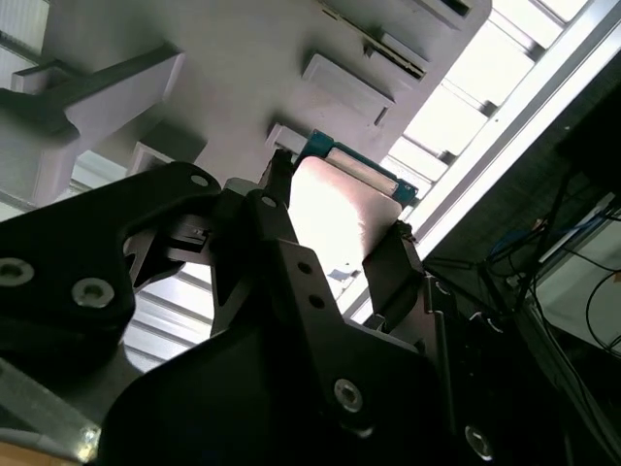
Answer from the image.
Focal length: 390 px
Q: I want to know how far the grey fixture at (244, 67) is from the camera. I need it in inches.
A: Approximately 9.2 in.
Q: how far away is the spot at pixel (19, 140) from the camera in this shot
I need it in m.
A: It's about 0.115 m away.
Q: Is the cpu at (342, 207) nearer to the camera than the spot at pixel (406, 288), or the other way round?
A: Going with the spot at pixel (406, 288).
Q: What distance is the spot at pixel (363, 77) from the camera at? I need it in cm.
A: Looks like 23.4 cm.
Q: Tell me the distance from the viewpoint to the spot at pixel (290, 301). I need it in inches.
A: Depth: 3.0 in.
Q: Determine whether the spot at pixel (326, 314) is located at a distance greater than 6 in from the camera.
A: No
